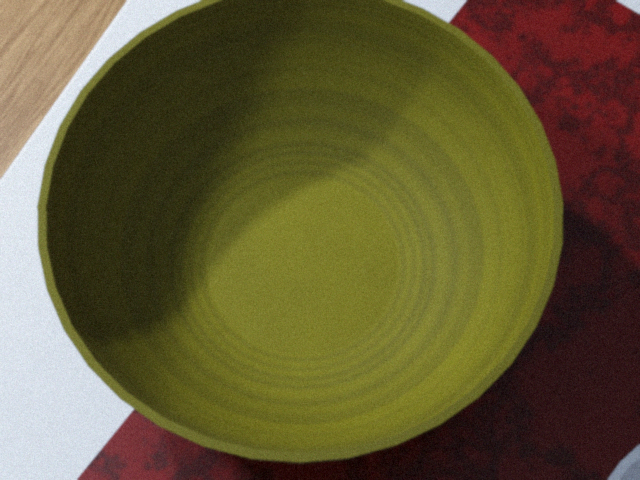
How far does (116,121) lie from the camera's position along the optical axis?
49.8 cm

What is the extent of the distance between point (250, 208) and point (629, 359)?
0.492ft

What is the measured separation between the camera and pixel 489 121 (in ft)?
1.629

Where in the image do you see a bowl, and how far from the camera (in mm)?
(300, 224), 518 mm

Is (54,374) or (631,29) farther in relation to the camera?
(631,29)

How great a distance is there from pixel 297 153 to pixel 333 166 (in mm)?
15

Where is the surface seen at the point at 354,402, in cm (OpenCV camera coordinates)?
(1.2, 5.6, 48.1)

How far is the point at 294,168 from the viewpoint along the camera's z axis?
1.728 feet

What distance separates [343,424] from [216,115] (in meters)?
0.129

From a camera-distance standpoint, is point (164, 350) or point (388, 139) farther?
point (388, 139)

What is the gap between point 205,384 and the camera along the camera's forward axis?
1.587ft

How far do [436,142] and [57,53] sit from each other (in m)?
0.826

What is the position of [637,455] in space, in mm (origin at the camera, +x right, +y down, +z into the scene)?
(101, 69, 441)

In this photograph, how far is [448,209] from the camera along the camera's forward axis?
0.511m

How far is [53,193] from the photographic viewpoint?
1.540 ft

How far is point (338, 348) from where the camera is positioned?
49.9cm

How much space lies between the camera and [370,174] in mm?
524

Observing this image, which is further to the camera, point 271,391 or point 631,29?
point 631,29
